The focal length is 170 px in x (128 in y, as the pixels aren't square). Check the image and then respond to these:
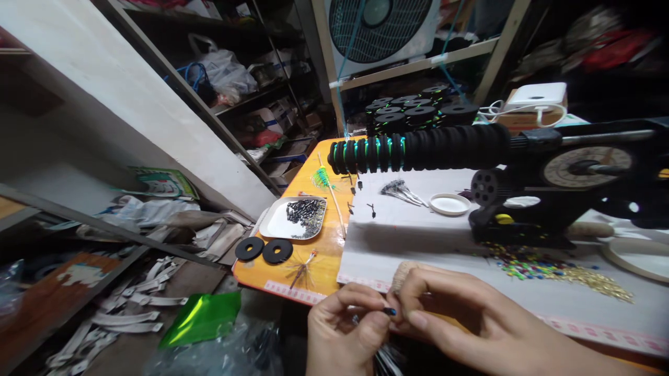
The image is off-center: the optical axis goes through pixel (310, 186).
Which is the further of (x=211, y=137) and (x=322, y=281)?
(x=211, y=137)

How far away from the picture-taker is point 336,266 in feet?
0.872

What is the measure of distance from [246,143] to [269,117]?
32.5 cm

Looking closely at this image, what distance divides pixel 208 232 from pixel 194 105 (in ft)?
2.553

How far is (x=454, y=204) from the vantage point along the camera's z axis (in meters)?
0.283

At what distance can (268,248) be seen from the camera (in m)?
0.315

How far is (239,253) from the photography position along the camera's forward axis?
32.0 cm

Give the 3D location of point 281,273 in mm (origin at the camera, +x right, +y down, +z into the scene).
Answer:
(-48, 192, 278)

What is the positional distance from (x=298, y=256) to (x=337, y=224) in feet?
0.342

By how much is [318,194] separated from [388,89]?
843 mm

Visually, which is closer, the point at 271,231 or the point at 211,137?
the point at 271,231

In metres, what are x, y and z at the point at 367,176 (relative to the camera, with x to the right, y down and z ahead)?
(0.137, -0.031, 0.399)

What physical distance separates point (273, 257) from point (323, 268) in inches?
3.60

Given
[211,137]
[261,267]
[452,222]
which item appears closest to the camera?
[452,222]

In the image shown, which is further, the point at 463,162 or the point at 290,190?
the point at 290,190

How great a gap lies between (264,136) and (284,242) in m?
1.110

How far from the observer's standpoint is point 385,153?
22.4 centimetres

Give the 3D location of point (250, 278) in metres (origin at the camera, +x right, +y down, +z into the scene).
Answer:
(-0.102, 0.211, 0.286)

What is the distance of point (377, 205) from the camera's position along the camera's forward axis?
325 mm

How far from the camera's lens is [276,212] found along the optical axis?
15.70 inches

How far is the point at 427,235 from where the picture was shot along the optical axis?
0.253 metres

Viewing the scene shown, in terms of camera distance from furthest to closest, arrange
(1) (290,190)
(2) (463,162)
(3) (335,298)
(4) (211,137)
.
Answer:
(4) (211,137) > (1) (290,190) > (2) (463,162) > (3) (335,298)

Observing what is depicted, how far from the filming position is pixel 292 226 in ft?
1.157
